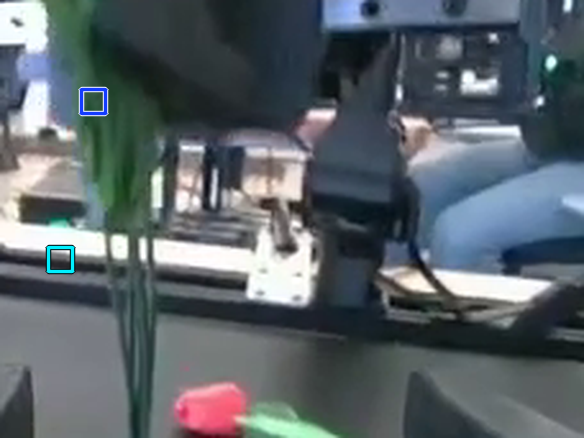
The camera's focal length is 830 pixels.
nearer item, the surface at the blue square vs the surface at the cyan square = The surface at the blue square.
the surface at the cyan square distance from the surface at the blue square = 60.8 cm.
